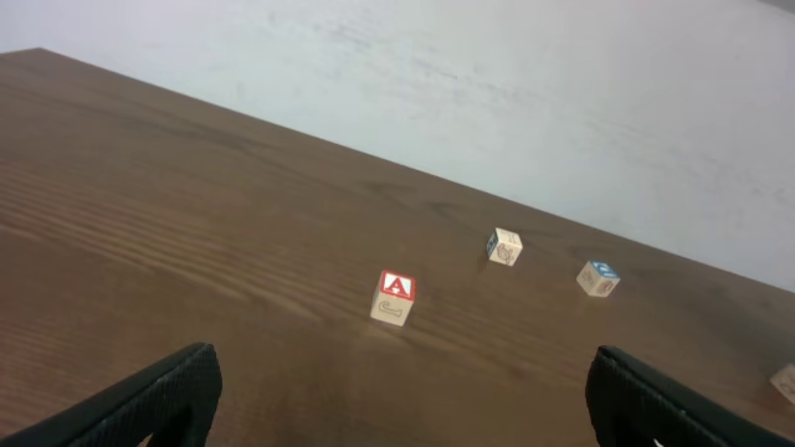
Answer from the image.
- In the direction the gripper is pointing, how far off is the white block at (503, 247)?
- 32.9 centimetres along the approach axis.
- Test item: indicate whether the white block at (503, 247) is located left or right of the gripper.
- It's right for the white block at (503, 247).
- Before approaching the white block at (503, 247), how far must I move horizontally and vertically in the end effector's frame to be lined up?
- Move 11.6 centimetres right and 15.4 centimetres down.
